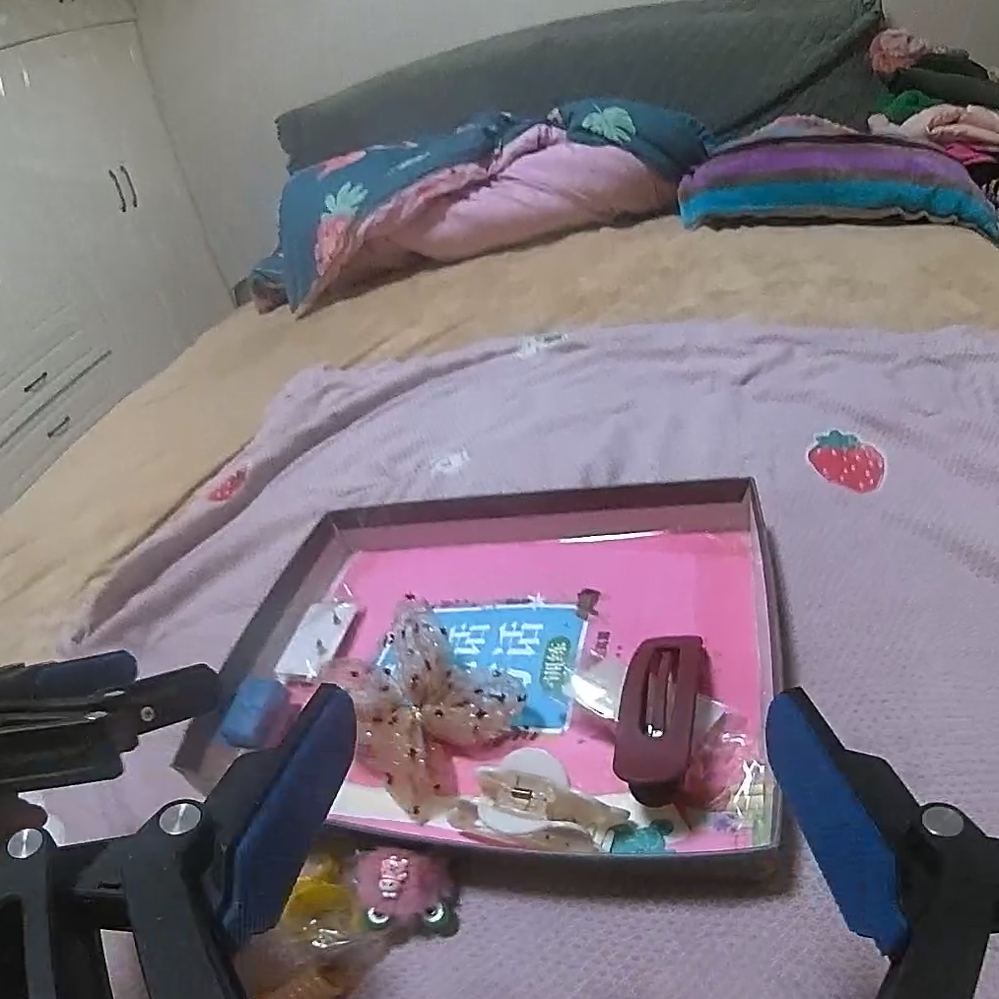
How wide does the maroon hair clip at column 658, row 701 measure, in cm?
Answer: 3.3 cm.
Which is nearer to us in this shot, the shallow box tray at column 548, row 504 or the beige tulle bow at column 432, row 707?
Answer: The beige tulle bow.
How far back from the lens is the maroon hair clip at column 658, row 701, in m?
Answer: 0.251 m.
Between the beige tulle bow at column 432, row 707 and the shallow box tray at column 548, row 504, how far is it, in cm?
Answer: 15.9 cm.
